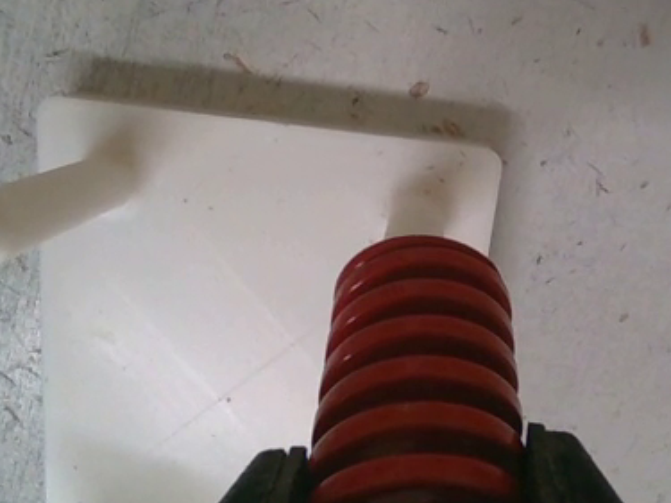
From the camera's viewpoint, is the spot at pixel [70, 389] closer in than the spot at pixel [81, 169]?
Answer: no
Give me the range from the camera to the spot at pixel [6, 396]. [centimetres]
Answer: Somewhere near 22.6cm.
How far does the spot at pixel [6, 396] sit from the spot at pixel [203, 43] in centimetres?
Answer: roughly 12.7cm
Report the depth value at the spot at pixel [260, 110]. [centimetres]
Answer: 19.1cm or so.
Say how far the spot at pixel [70, 389] is from the spot at pixel [81, 169]. [centimetres]
Answer: Around 7.3cm, point to point.
